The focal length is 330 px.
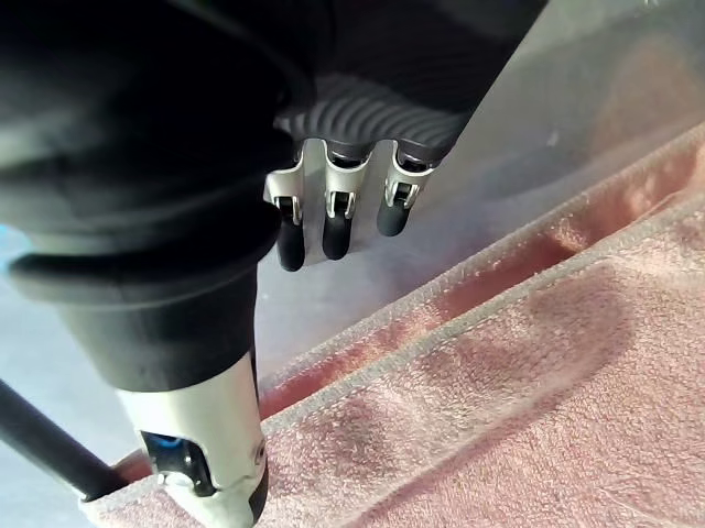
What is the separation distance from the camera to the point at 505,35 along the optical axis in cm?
6.2

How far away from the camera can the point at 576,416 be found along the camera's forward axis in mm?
166

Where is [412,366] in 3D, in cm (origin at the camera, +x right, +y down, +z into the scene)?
(3.5, 4.5, 16.8)

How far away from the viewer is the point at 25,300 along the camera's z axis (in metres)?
0.170

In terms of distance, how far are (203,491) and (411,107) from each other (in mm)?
109

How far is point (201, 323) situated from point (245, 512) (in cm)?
7.6

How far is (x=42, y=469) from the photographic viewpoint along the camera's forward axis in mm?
160

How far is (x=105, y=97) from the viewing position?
0.038 m

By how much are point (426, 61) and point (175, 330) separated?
6.8 centimetres

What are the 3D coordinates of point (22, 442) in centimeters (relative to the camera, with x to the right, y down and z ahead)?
(-15.2, 7.8, 15.2)

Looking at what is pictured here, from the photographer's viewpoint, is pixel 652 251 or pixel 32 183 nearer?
pixel 32 183

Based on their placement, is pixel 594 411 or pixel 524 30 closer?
pixel 524 30

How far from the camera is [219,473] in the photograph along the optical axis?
0.280 feet

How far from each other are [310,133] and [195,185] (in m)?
0.046

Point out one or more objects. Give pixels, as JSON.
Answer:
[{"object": "pink towel", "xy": [529, 375]}]

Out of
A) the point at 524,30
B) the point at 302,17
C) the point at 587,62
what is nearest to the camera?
the point at 302,17

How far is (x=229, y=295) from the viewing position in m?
0.062

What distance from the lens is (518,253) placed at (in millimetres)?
174
